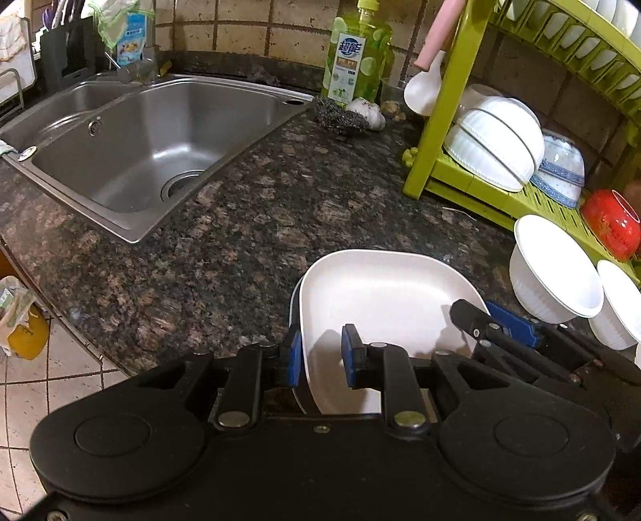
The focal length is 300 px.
### Compute the norm of the vector from point (x=253, y=43) to point (x=488, y=293). In mm, please. No need to be exact. Number only.
686

### How far is point (x=284, y=207) beyond point (x=238, y=268) as seen from the camera in mm? No need to be exact. Number only.
60

### Find the distance between point (x=388, y=226) and the camera. In mm, please. No need to be exact. Number only.
307

### Tell me whether point (x=537, y=196) is closer to the camera than point (x=488, y=293).
No.

### How far do you reckon point (x=537, y=196) is from point (x=284, y=207) in mm? No need to be exact. Number only.
341

